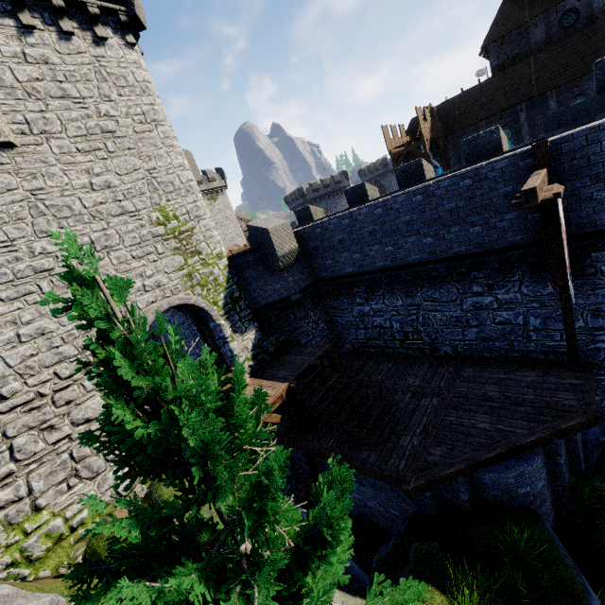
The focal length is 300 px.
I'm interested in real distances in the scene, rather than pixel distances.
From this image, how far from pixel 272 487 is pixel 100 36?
14.2 m

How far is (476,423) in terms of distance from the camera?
358 inches

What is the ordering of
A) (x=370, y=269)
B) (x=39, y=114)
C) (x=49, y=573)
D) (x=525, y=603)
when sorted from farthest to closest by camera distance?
(x=370, y=269)
(x=39, y=114)
(x=49, y=573)
(x=525, y=603)

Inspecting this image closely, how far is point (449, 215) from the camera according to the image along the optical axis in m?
9.96

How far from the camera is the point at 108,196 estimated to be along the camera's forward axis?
389 inches

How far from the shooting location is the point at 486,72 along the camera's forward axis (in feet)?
217

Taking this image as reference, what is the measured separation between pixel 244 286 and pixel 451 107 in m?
30.2

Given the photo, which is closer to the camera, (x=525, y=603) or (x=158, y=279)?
(x=525, y=603)

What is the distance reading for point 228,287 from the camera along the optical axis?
12.8 meters

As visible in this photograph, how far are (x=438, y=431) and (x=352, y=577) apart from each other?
448cm

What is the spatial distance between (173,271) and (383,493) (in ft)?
34.8

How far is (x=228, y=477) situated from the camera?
2969 mm

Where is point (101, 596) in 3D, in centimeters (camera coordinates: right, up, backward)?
(-181, -264, -272)

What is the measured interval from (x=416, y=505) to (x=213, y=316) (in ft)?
31.0

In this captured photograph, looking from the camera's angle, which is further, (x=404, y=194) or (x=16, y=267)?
(x=404, y=194)

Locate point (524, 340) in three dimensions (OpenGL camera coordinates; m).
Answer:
(7.80, -1.35, -10.65)

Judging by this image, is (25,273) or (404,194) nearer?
(25,273)

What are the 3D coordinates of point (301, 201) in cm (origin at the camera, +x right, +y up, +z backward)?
(-29, 2047, -6150)

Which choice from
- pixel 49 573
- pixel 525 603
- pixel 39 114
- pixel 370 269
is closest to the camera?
pixel 525 603

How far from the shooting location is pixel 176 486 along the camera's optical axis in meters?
3.35

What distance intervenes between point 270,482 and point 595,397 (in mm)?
10167

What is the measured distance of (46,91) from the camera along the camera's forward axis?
896 cm

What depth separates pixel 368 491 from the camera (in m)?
10.4
